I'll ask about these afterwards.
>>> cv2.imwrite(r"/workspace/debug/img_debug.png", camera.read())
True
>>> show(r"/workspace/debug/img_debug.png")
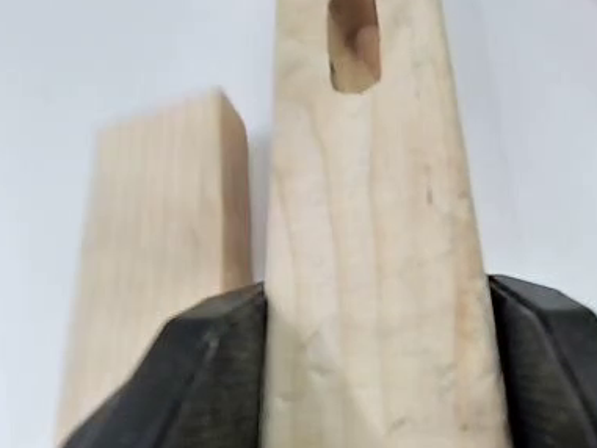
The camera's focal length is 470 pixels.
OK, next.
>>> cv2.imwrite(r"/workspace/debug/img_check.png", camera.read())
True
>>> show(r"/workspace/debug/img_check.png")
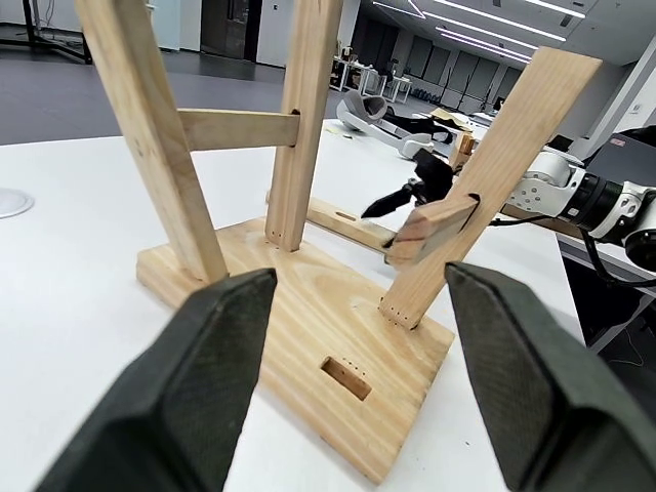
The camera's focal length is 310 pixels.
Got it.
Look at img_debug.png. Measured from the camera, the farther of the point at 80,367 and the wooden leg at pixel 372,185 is the point at 80,367.
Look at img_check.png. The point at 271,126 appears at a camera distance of 239 mm.
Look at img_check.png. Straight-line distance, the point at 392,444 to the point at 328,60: 271 mm.
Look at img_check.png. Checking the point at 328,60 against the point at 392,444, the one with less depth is the point at 392,444.
